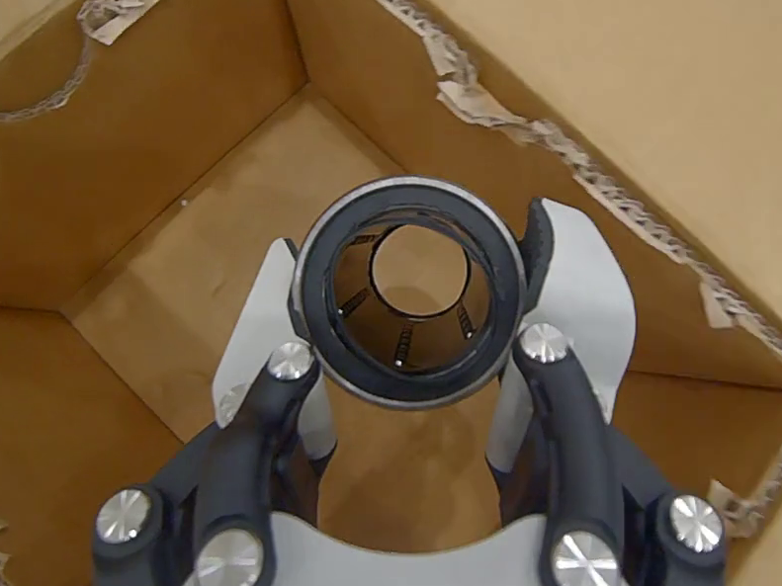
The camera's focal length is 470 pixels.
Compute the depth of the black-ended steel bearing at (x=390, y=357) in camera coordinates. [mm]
about 101mm

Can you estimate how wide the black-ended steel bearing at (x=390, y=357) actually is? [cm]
about 4.8cm

